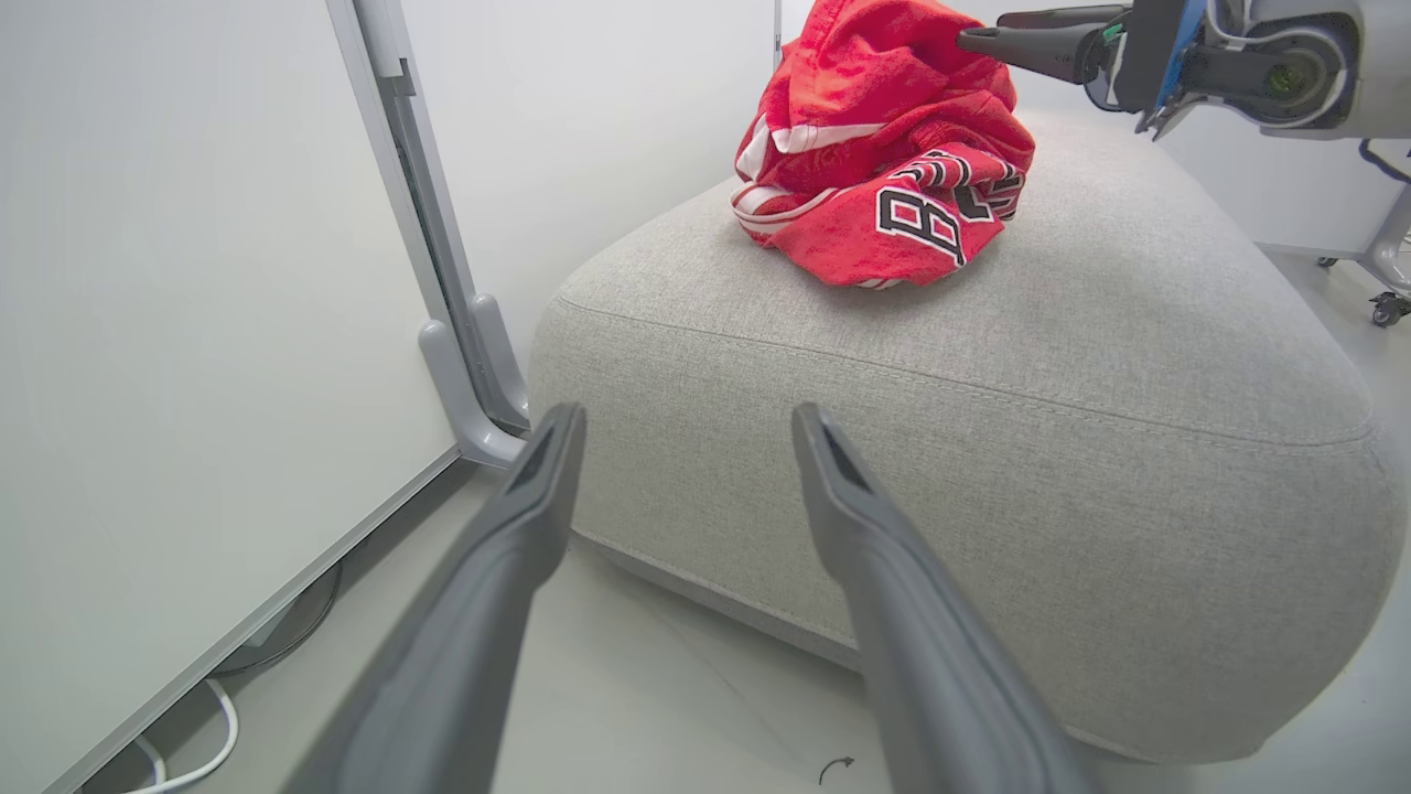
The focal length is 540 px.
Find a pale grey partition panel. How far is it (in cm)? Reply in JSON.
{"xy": [164, 332], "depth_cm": 39.3}
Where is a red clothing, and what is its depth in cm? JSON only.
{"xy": [882, 154], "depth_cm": 34.3}
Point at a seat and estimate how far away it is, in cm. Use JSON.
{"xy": [992, 398], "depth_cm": 28.1}
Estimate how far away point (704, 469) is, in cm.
37.2
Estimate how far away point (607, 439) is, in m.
0.41
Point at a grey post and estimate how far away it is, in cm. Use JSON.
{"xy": [450, 283], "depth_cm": 63.6}
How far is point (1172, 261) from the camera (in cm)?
33.8
